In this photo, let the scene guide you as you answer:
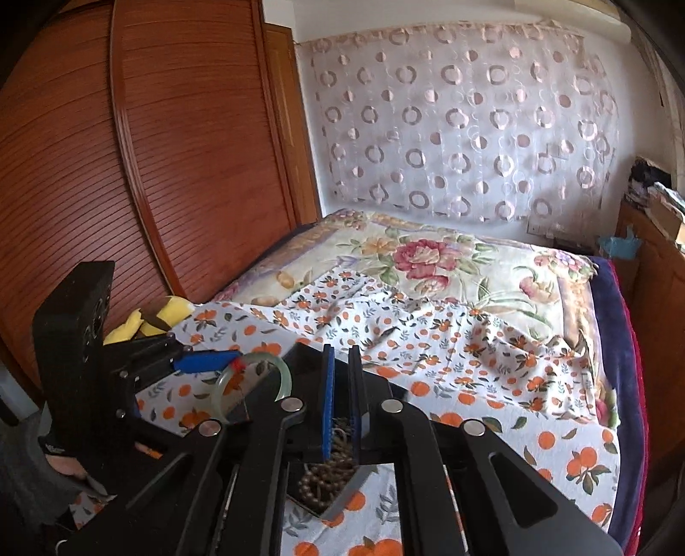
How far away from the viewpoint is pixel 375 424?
7.5cm

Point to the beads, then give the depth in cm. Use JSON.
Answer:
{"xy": [327, 478], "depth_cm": 18.5}

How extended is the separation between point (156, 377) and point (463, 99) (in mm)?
1959

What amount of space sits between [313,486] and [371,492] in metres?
0.052

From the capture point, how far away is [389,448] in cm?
6.6

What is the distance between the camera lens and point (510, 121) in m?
1.178

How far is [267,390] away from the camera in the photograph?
0.795 ft

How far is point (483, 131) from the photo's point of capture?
1330 millimetres

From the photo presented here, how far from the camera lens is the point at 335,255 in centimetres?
107.1

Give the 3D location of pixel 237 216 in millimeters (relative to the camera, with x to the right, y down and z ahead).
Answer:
(-440, -306, 1036)

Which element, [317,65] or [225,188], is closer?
[225,188]

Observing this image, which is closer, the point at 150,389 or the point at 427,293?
the point at 150,389

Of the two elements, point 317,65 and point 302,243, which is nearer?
point 302,243

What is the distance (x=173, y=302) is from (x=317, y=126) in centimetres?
193.7

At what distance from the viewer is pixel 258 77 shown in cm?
87.8

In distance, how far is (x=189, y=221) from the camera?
2.761 ft

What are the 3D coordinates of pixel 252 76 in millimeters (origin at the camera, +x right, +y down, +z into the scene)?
(-399, -957, 852)

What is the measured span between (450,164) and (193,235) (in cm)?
164.9
